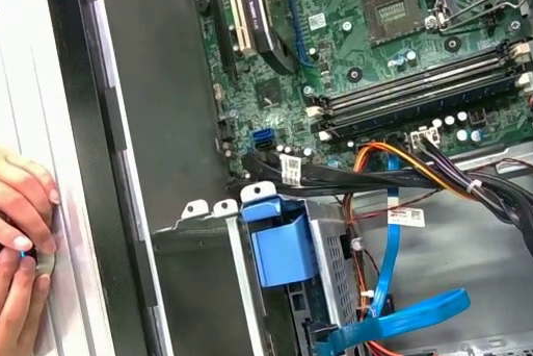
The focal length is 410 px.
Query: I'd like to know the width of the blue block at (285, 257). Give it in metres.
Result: 0.027 m
